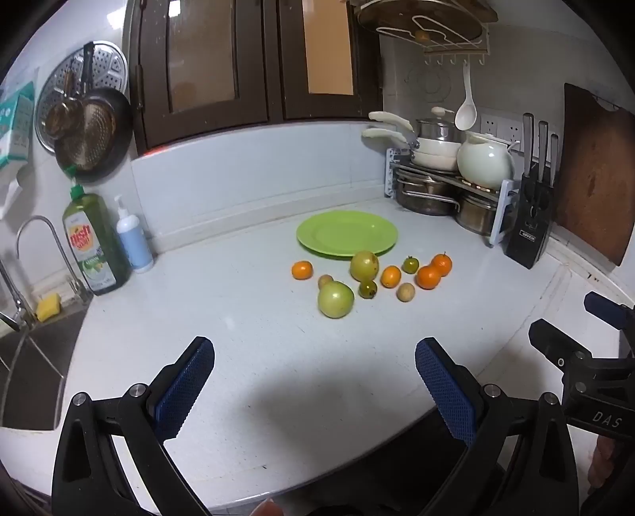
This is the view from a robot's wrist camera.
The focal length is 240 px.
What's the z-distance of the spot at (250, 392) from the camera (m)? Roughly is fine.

0.24 m.

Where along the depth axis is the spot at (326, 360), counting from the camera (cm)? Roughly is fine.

28 cm.

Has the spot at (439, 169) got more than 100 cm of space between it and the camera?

No.

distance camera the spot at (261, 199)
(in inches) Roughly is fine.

24 in.

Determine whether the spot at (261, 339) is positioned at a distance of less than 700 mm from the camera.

Yes.

